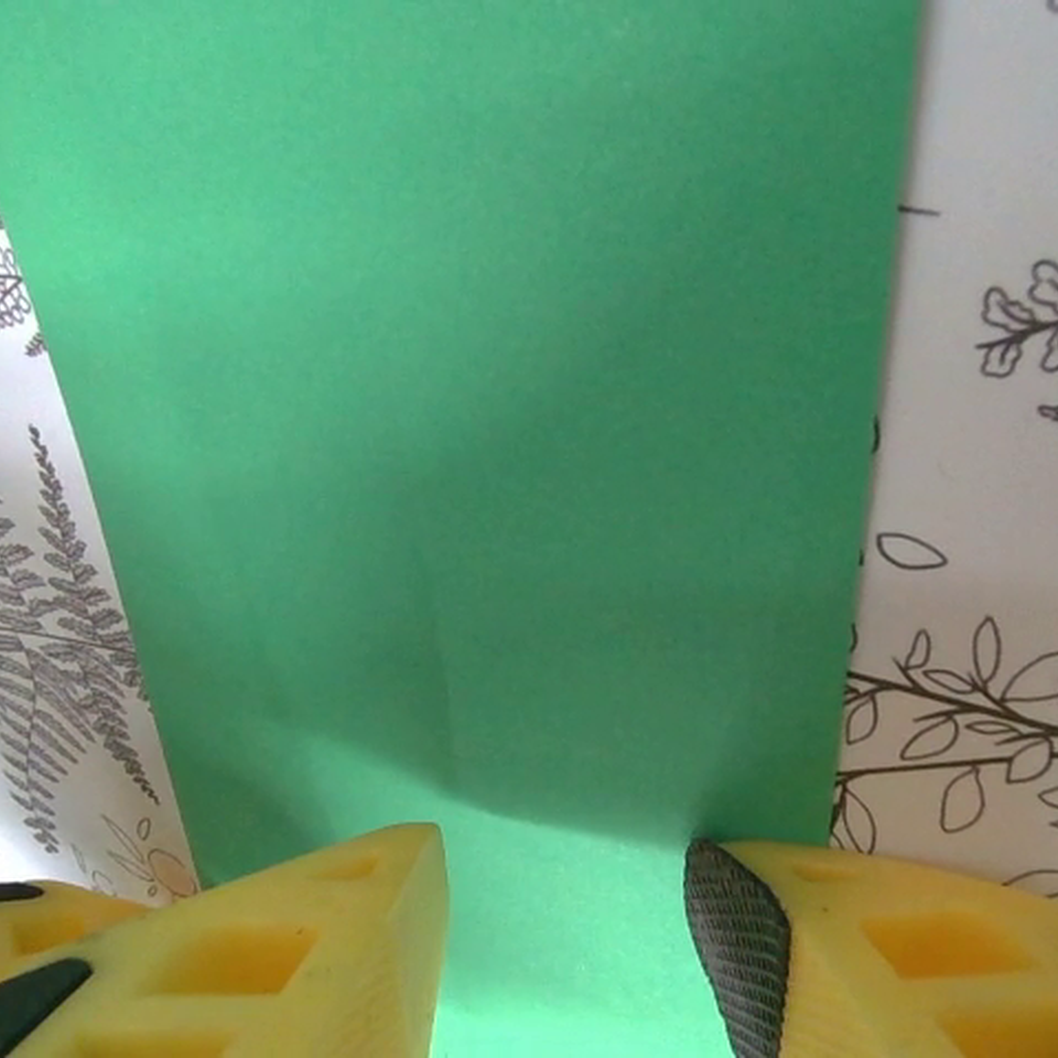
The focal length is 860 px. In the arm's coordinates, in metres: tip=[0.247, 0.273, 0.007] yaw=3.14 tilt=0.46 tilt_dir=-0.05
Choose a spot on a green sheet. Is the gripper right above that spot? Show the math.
Green sheet: at (461, 318)
Spot straight below the gripper: (603, 842)
Gap right in the image ~ -0.013 m
Gap up in the image ~ 0.056 m
Image right, in the arm's axes = (cos(yaw), sin(yaw)) = (cos(3.14), sin(3.14)) = (-1.000, 0.002)
Image up, in the arm's axes = (-sin(yaw), cos(yaw)) = (-0.002, -1.000)
Move = gap right * image right + gap up * image up = -0.013 * (-1.000, 0.002) + 0.056 * (-0.002, -1.000) = (0.013, -0.056) m
Goal = tip + move = (0.247, 0.273) + (0.013, -0.056) = (0.260, 0.217) m
Length of the move = sqrt(0.013**2 + (-0.056)**2) = 0.057 m
Lined up (within 0.02 m)? 0.057 >= 0.02, so no
